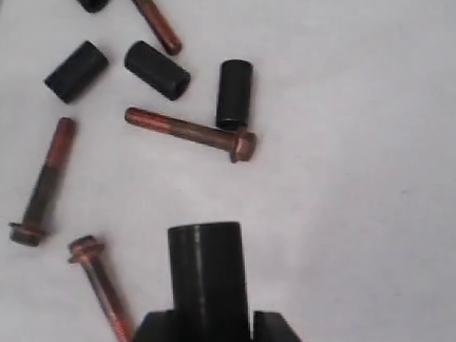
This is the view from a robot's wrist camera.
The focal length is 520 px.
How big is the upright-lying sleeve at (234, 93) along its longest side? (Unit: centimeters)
3.7 cm
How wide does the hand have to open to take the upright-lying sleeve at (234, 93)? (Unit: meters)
0.017 m
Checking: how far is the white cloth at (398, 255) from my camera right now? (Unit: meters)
0.269 m
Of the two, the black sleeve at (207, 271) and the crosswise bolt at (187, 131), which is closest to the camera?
the black sleeve
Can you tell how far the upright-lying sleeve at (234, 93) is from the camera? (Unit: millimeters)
275 mm
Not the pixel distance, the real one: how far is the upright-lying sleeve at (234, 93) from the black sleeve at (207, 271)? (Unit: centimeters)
17.7 cm
